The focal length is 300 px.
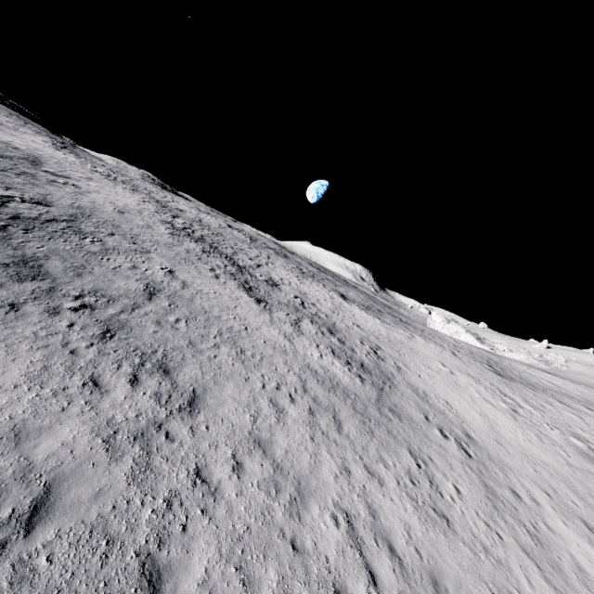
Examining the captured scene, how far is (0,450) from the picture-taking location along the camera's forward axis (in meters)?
6.01

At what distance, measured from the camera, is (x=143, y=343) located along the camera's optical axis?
11.0 meters

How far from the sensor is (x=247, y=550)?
6.43 metres

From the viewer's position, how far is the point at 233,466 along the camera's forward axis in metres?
8.11

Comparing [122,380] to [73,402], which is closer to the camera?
[73,402]

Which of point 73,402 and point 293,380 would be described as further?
point 293,380

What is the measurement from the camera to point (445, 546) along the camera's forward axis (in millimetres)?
8758

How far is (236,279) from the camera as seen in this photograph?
23.7 metres

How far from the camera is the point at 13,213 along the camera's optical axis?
15680 mm

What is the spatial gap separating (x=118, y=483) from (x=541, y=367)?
7105 cm

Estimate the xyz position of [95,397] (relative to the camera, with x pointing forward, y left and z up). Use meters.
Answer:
(8.06, 5.48, -2.73)

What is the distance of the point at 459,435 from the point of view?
15.2 meters

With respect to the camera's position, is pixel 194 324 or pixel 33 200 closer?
pixel 194 324

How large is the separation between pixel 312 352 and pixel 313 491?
352 inches

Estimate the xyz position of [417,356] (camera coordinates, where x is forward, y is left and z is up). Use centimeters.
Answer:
(2539, -1028, -512)

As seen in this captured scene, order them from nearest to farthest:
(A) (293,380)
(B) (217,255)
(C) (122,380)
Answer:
(C) (122,380), (A) (293,380), (B) (217,255)

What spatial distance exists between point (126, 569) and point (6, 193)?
2180cm

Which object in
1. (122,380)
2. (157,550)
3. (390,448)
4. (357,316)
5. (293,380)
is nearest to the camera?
(157,550)

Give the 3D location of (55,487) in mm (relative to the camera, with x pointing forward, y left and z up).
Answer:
(5883, 4789, -3778)

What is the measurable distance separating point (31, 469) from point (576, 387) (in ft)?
177

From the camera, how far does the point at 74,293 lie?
1180 centimetres

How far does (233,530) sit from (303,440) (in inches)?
154

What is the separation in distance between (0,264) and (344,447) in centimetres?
1457
